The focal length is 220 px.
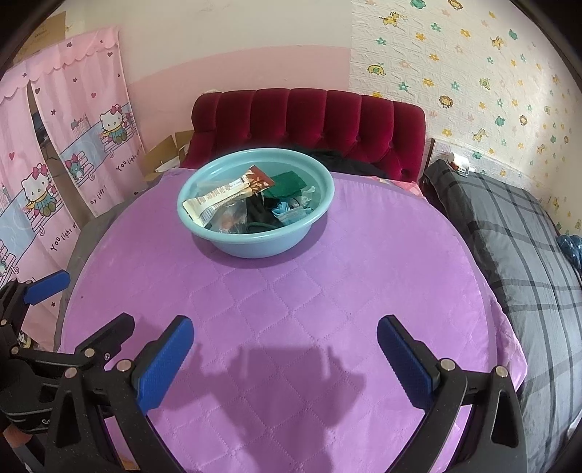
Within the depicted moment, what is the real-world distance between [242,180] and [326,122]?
0.82 meters

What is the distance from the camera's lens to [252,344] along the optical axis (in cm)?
28.5

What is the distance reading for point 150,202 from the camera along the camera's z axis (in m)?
0.49

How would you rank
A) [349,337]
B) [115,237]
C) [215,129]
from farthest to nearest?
[215,129] → [115,237] → [349,337]

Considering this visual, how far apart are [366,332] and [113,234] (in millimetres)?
565

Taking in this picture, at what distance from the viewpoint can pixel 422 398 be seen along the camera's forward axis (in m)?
0.06

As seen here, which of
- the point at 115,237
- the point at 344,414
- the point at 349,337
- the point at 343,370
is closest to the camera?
the point at 344,414

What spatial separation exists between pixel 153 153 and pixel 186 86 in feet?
1.51

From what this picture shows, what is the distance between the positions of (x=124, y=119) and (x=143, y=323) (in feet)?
4.78

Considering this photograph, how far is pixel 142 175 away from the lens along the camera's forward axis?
128.5 cm

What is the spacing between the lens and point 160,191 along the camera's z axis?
1.676ft

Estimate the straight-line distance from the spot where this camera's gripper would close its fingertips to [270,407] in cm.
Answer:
18.6

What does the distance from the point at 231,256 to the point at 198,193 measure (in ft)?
0.46

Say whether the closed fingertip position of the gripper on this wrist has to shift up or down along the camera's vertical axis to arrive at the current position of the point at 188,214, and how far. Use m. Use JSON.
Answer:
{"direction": "up", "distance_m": 0.098}

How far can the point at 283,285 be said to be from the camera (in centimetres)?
34.3

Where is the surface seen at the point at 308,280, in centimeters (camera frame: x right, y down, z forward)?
(3.3, 4.3, 34.7)

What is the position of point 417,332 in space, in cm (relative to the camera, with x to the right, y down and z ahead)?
(19.0, 11.6, 27.4)

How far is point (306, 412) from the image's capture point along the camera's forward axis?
0.22 meters

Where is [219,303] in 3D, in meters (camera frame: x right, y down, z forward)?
(-0.104, 0.077, 0.326)

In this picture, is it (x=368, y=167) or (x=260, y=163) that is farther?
(x=368, y=167)

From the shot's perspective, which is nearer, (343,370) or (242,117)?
(343,370)

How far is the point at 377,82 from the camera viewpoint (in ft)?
2.74

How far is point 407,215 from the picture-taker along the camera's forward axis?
0.43m

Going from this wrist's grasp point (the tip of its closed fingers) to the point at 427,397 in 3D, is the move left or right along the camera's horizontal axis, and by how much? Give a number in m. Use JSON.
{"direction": "right", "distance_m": 0.051}

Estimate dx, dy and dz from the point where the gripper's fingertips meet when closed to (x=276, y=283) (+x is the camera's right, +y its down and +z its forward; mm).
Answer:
(-17, 12, 217)

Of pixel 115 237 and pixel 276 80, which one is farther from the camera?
pixel 276 80

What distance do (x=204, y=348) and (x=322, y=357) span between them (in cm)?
16.3
